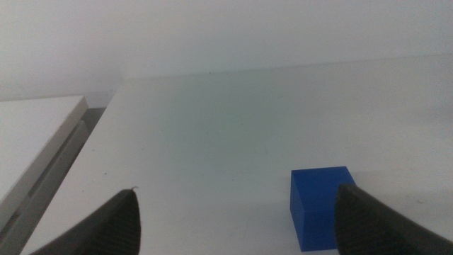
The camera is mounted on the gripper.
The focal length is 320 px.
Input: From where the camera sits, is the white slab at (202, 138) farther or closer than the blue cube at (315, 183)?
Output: farther
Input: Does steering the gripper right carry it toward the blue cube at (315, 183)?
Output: yes
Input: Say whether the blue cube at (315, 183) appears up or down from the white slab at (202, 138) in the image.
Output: down
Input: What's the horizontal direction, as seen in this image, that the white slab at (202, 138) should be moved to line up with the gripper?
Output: right
